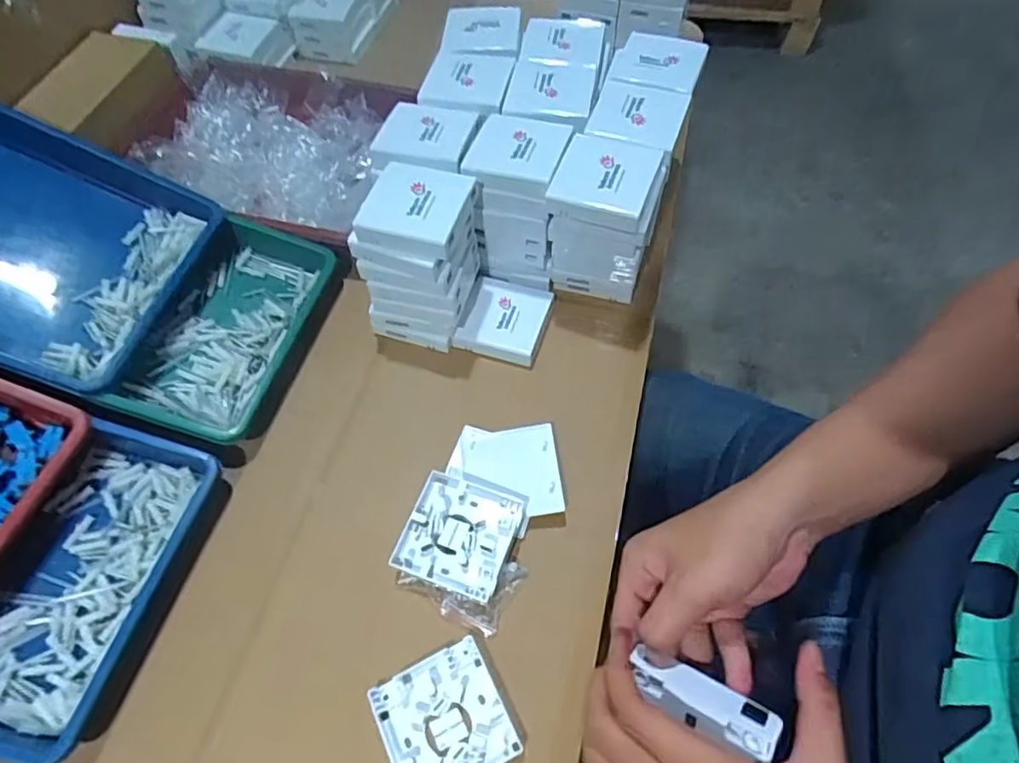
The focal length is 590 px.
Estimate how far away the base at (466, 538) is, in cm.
49.2
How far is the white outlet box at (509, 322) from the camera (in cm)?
61.1
